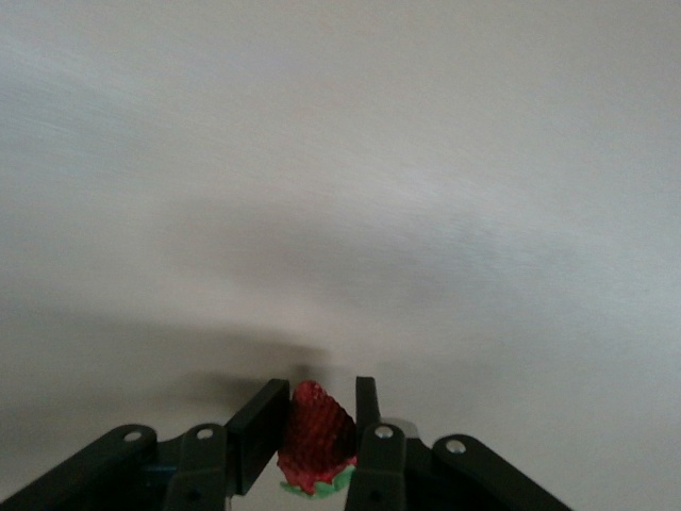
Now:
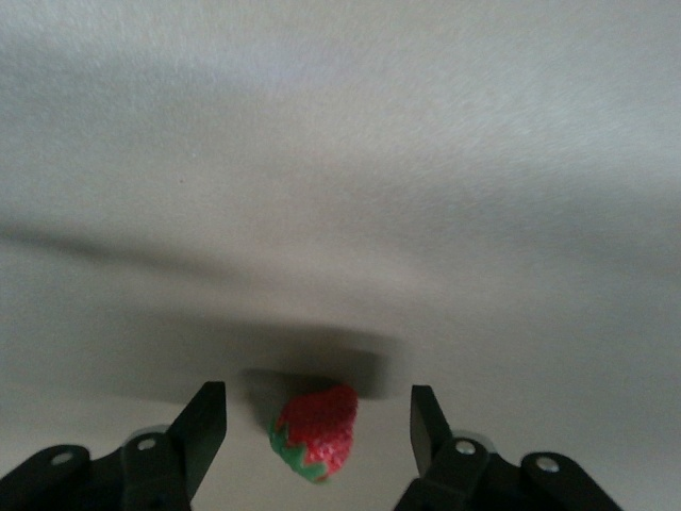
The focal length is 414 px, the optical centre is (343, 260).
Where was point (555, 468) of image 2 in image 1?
on the gripper
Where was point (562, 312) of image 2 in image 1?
out of view
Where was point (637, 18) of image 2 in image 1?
[544, 382]
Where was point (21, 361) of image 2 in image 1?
out of view
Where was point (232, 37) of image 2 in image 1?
hidden
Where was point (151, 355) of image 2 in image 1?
out of view
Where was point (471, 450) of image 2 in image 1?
on the gripper
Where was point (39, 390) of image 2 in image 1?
out of view
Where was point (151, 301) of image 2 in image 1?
out of view
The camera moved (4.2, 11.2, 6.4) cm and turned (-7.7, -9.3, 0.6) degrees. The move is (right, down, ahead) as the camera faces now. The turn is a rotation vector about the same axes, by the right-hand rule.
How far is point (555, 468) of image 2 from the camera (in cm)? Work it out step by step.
Match in image 1: it moves with the camera, so can't triangulate
Depth by eye ≈ 10.0 cm
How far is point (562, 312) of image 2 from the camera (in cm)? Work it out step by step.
Match in image 1: out of view, so can't triangulate
Depth by eye ≈ 16.3 cm
